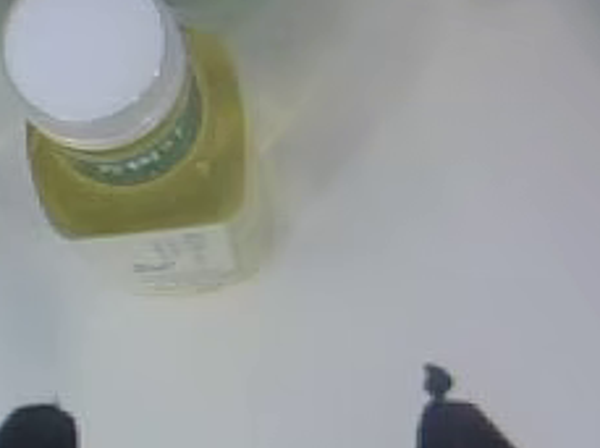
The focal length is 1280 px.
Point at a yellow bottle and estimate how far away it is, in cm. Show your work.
Location: (145, 176)
Endpoints: (29, 152), (241, 103)
Apparent size = √((241 - 29)² + (152 - 103)²) = 218 px
True size ≈ 5.9 cm
Distance = focal length × true size / apparent size = 1280 × 5.9 / 218 = 34.6 cm
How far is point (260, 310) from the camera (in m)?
0.473
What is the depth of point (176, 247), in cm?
37.6
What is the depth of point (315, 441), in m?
0.460
